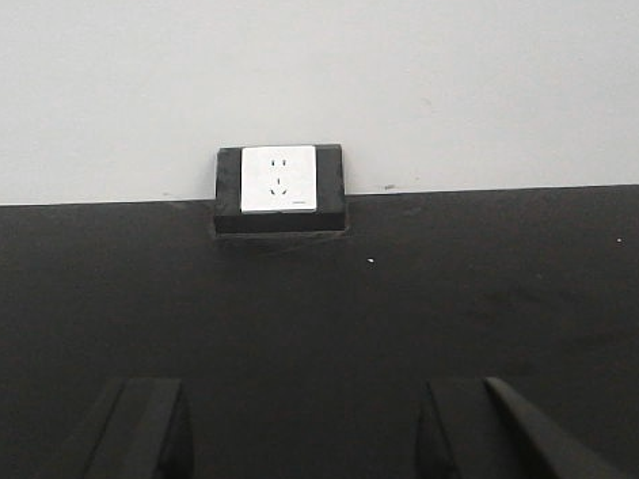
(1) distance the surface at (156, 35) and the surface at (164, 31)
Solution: 1.0 cm.
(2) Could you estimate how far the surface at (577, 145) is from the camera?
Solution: 79.2 cm.
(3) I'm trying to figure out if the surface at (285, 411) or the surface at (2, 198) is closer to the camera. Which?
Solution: The surface at (285, 411).
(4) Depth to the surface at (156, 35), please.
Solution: 72.4 cm.
